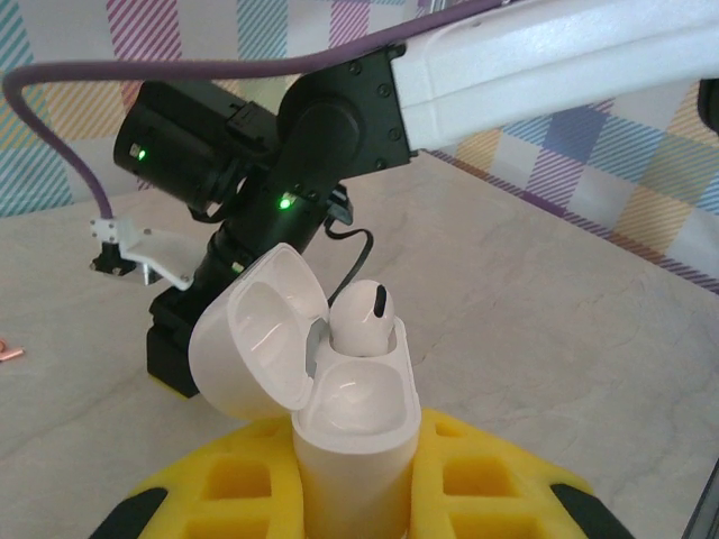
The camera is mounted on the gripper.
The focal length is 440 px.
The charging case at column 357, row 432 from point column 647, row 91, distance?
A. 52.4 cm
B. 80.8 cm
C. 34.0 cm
B.
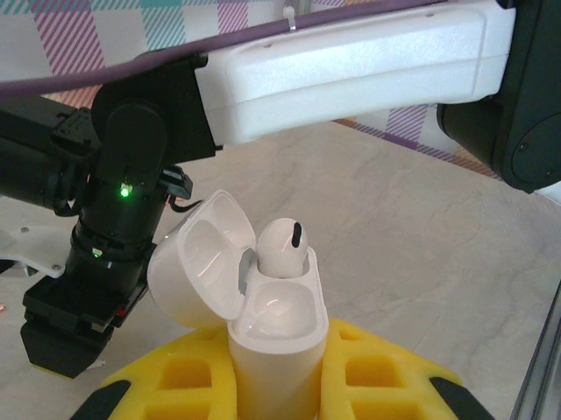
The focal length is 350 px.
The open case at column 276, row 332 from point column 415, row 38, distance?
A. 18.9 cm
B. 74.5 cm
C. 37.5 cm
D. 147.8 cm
A.
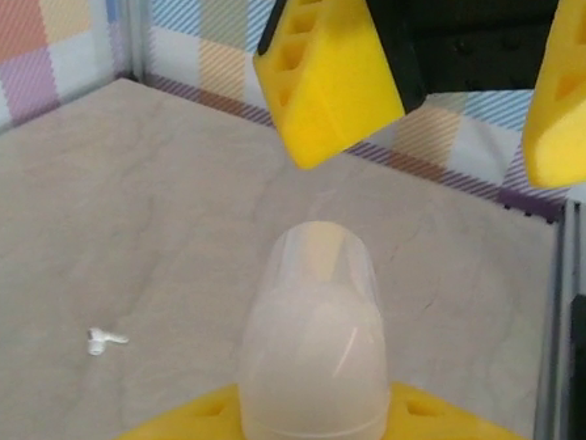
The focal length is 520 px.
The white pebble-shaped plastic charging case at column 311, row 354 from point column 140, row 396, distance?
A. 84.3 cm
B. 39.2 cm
B.
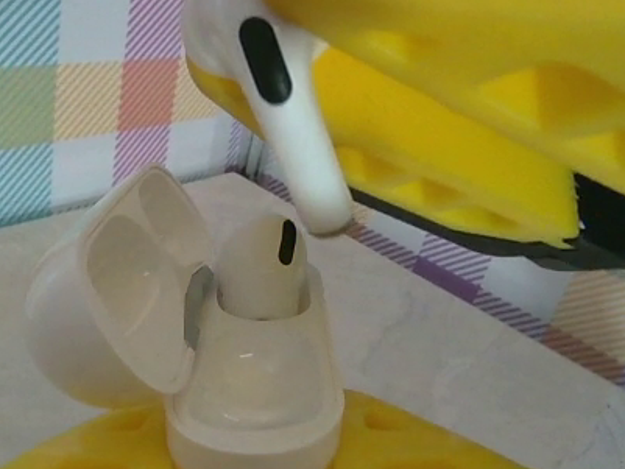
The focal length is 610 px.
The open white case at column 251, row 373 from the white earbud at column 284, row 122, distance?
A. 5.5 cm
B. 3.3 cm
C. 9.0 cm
B.
